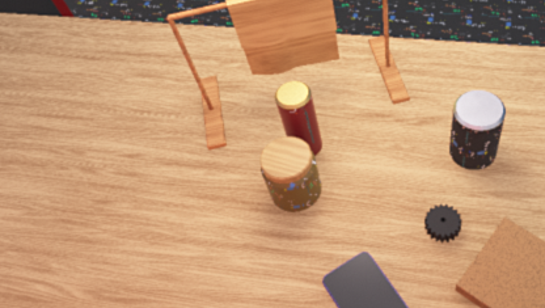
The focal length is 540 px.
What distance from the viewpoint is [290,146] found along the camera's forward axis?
0.781 meters

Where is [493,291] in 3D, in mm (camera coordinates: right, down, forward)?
(286, 178, 669)

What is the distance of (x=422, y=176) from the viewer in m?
0.814

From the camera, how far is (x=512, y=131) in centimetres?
82.4

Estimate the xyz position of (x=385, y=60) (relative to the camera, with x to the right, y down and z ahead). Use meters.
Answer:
(0.200, -0.164, 0.931)

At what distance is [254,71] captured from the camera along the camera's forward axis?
93.3 centimetres

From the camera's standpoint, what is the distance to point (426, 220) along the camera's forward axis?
755 mm

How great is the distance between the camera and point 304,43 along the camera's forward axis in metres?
0.890

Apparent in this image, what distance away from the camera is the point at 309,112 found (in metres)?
0.794

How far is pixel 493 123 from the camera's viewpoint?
71.2 cm

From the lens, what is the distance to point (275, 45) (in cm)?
87.9
